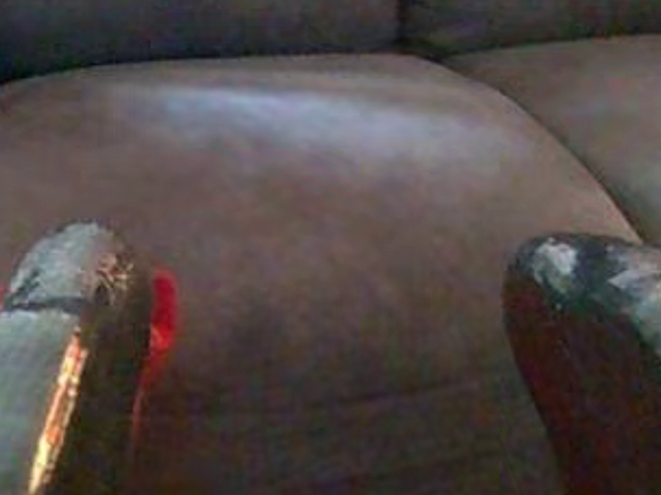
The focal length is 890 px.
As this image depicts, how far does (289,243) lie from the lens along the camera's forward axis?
512 mm

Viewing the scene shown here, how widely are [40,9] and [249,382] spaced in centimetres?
52.6

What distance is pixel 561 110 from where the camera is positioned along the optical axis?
0.748m

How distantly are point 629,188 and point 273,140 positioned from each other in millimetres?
248

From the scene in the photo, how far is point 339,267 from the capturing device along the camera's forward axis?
19.89 inches

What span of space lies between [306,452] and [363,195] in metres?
0.165

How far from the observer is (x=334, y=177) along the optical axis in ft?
1.855

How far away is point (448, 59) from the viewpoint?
93.1cm

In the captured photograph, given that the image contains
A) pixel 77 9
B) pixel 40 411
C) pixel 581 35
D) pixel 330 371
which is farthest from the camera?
pixel 581 35

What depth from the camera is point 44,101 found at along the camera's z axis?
27.83 inches

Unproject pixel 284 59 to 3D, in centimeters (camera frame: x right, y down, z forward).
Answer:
(-4.6, -18.0, 83.4)

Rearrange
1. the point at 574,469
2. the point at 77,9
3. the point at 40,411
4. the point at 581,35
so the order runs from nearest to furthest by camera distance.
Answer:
the point at 40,411
the point at 574,469
the point at 77,9
the point at 581,35

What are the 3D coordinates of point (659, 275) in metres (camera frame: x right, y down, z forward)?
(0.029, 0.002, 0.082)

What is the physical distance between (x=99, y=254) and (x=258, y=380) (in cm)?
39.1

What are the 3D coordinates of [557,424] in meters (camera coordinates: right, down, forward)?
(0.023, 0.018, 0.094)

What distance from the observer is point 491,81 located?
0.824 m

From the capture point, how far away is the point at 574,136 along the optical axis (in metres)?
0.699

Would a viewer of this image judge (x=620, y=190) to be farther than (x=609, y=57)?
No

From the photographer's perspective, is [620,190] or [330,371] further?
[620,190]

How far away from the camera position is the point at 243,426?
46.9cm

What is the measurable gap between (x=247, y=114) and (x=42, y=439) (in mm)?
602

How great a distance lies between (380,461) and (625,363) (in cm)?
43.1

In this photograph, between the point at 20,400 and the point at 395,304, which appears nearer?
the point at 20,400
